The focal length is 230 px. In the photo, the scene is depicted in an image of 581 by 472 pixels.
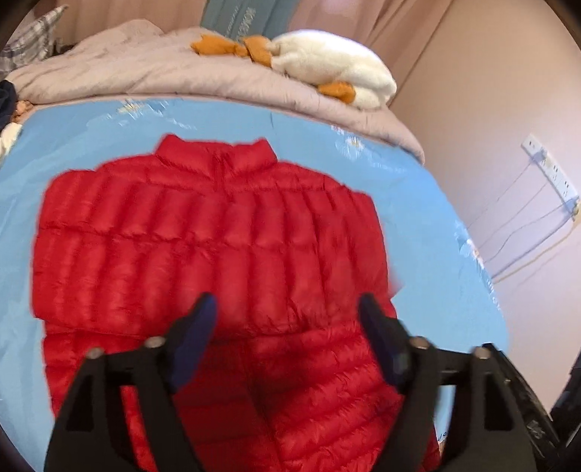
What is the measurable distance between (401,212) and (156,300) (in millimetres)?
483

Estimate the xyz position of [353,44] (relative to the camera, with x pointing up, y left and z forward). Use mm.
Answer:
(670, -219, 574)

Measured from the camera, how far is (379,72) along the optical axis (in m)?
0.598

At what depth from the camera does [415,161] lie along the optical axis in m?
0.728

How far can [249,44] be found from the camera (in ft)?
2.155

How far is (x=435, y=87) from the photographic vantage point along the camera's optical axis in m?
0.970

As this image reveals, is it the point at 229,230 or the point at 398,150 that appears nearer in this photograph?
the point at 229,230

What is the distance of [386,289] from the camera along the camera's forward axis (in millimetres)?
279

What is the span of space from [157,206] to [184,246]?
5.0cm

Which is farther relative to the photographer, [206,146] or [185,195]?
[206,146]

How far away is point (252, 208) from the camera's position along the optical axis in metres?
0.249

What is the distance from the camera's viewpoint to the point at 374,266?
0.919ft

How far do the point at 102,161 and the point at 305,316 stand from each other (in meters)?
0.380

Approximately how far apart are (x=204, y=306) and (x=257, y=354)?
11.7cm

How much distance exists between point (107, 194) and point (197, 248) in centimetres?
10.8

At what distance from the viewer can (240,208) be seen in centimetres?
23.7

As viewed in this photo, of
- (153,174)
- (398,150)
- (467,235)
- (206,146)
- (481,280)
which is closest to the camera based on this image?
(153,174)

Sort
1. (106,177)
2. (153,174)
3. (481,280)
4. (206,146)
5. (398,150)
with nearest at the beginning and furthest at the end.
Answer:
(106,177) → (153,174) → (206,146) → (481,280) → (398,150)

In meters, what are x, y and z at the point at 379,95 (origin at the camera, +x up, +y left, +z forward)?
(0.520, -0.330, 0.695)

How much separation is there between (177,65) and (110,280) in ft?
1.988

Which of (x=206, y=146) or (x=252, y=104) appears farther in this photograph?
(x=252, y=104)

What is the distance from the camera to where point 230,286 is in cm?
18.9

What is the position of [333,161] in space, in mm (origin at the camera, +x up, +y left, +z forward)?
(165, -96, 489)
